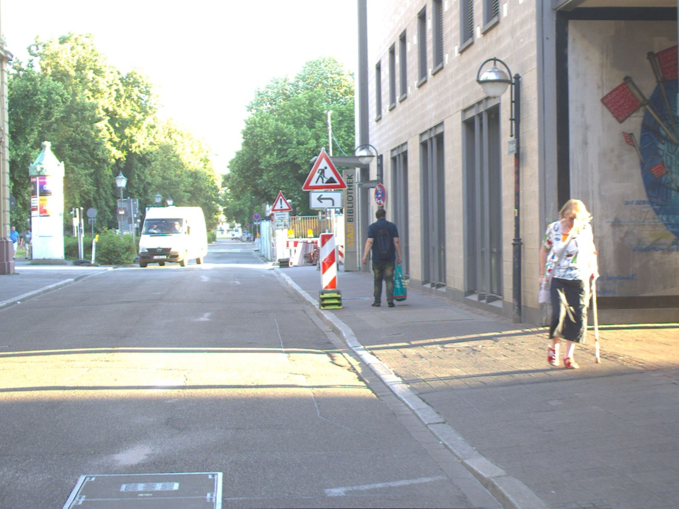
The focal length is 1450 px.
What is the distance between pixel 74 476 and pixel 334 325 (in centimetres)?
1450

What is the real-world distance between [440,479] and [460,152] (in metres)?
18.8

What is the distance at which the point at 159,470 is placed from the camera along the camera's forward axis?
9.32 metres

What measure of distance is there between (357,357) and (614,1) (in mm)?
5641

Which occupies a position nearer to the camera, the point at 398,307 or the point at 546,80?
the point at 546,80

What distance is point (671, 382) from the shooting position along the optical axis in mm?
12759

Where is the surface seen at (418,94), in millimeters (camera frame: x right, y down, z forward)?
(1845, -3714, 33945)

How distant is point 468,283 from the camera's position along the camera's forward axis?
26798 mm

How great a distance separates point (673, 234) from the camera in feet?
63.6

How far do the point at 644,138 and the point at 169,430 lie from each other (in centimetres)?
1020

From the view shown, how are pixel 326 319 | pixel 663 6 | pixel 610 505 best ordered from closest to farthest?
pixel 610 505 < pixel 663 6 < pixel 326 319

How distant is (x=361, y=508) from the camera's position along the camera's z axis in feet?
26.7

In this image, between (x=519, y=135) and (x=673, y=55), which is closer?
(x=673, y=55)

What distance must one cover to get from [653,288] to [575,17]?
3726 mm

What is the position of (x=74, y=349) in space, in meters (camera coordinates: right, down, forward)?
(-3.43, 1.22, 18.90)

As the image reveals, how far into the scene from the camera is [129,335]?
2093 centimetres

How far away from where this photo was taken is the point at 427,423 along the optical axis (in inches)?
460

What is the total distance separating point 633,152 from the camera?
63.4 feet

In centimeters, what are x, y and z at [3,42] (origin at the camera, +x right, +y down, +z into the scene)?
(-982, -615, 4255)

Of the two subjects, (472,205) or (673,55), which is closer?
(673,55)

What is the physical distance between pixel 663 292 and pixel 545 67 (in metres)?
3.40

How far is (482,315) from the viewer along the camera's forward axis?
22613mm

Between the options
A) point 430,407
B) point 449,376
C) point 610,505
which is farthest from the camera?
point 449,376
